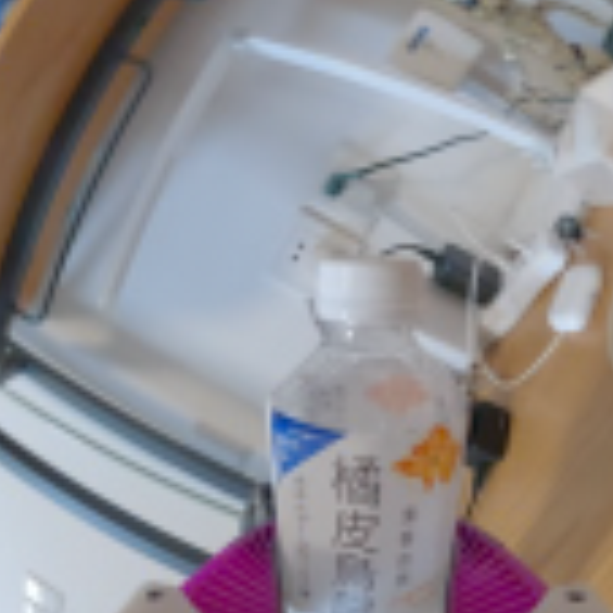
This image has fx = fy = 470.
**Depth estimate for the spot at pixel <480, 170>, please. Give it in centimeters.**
Approximately 50.9 centimeters

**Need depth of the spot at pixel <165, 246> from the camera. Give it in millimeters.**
Approximately 544 millimeters

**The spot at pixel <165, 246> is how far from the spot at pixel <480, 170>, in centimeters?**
Approximately 37.8 centimeters

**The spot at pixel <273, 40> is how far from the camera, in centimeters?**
Approximately 42.4 centimeters

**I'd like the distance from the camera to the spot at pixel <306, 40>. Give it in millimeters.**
Approximately 499 millimeters

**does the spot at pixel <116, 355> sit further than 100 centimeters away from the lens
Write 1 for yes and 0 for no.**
0

